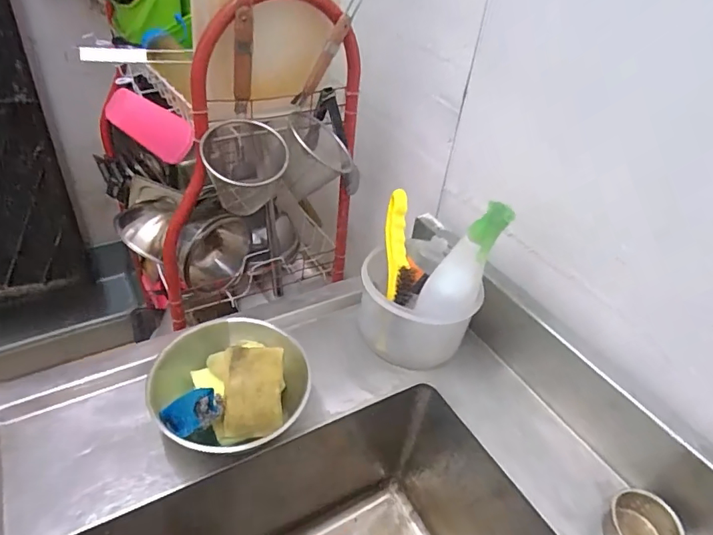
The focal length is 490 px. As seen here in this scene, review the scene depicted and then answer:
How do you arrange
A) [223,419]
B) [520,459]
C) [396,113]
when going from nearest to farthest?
[223,419], [520,459], [396,113]

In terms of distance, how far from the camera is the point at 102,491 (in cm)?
54.7

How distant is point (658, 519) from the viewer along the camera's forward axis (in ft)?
1.950

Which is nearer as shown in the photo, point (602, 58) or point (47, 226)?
point (602, 58)

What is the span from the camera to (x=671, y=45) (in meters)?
0.736

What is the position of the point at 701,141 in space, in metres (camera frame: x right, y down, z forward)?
(0.549, -0.201, 0.807)

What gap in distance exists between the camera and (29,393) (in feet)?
2.038

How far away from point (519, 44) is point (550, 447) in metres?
0.574

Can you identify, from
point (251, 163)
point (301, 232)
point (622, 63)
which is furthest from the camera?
point (301, 232)

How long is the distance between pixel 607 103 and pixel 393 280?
0.474 m

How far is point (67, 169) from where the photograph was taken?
1356mm

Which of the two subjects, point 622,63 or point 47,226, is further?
point 47,226

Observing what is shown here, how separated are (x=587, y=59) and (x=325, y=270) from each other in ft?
2.211

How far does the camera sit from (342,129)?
958mm

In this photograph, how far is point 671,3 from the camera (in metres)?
0.707

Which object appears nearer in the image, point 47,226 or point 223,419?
point 223,419

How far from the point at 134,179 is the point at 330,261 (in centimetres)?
59.0

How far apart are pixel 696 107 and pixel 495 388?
53.8 cm

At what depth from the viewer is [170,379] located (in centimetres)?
68.9

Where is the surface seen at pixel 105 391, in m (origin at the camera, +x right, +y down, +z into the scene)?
(-0.343, 0.168, 0.652)

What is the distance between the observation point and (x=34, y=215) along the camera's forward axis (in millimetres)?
1469

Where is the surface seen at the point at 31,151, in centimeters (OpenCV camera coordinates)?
(-92.7, -33.0, 132.9)

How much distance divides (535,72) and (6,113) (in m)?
1.324
